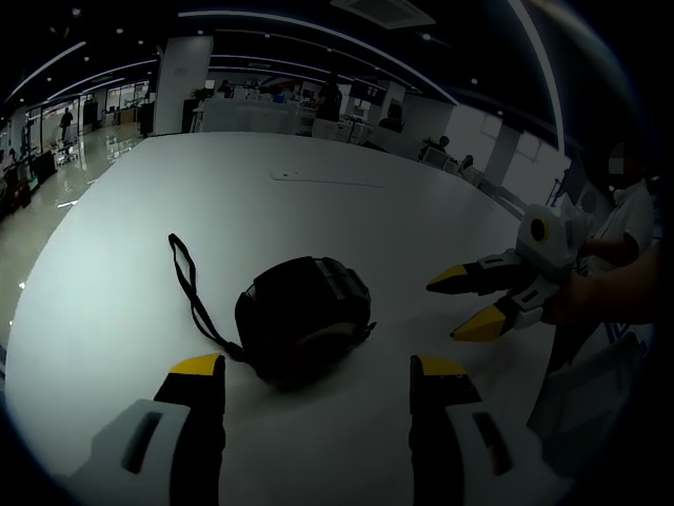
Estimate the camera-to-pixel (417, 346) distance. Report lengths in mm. 196 millimetres
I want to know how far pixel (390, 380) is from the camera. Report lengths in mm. 163 millimetres
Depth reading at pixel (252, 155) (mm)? 539 millimetres
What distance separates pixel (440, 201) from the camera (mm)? 647 millimetres
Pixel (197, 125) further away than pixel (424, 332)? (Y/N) Y
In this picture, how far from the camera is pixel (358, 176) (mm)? 586 millimetres
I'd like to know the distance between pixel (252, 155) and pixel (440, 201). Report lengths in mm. 596 millimetres
